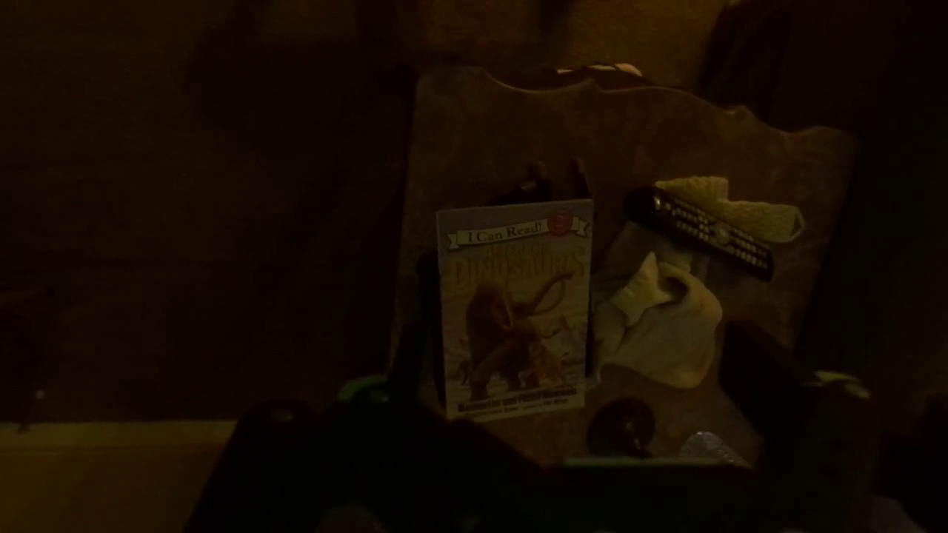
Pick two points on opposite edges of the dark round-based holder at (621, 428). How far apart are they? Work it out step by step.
Actual size ~ 9.1 cm
Edge pixels: (587, 427), (655, 427)
Size in pixels = 655 - 587 = 68 px
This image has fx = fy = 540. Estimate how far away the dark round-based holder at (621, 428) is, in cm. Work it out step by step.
Distance = focal length * actual size / size in pixels = 540 * 9.1 / 68 = 72.3 cm
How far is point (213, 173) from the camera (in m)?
0.990
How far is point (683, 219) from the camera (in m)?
0.552
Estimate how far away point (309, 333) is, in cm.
112.9
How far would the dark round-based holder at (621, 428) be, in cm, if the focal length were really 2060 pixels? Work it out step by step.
Distance = focal length * actual size / size in pixels = 2060 * 9.1 / 68 = 275.7 cm
